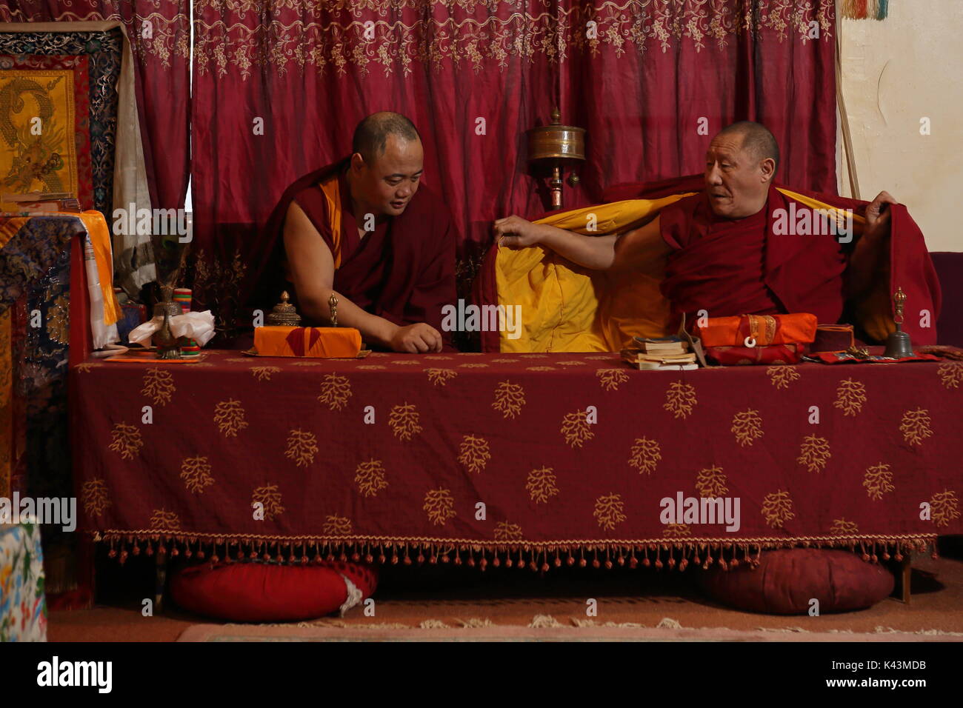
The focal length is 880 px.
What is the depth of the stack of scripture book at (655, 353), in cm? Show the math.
Opposite edges: (621, 353), (696, 353)
Actual span ≈ 22.3 cm
Span in the image = 696 − 621 = 75 px
Distance = focal length × actual span ÷ span in the image = 880 × 22.3 ÷ 75 = 261.7 cm
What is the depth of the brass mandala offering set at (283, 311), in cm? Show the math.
Opposite edges: (265, 319), (301, 319)
Actual span ≈ 12.3 cm
Span in the image = 301 − 265 = 36 px
Distance = focal length × actual span ÷ span in the image = 880 × 12.3 ÷ 36 = 300.7 cm
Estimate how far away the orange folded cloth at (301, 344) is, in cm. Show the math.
Opposite edges: (253, 341), (362, 343)
Actual span ≈ 35.5 cm
Span in the image = √((362 − 253)² + (343 − 341)²) = 109 px
Distance = focal length × actual span ÷ span in the image = 880 × 35.5 ÷ 109 = 286.6 cm
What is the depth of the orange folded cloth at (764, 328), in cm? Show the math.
Opposite edges: (696, 332), (816, 329)
Actual span ≈ 37.0 cm
Span in the image = √((816 − 696)² + (332 − 329)²) = 120 px
Distance = focal length × actual span ÷ span in the image = 880 × 37.0 ÷ 120 = 271.3 cm
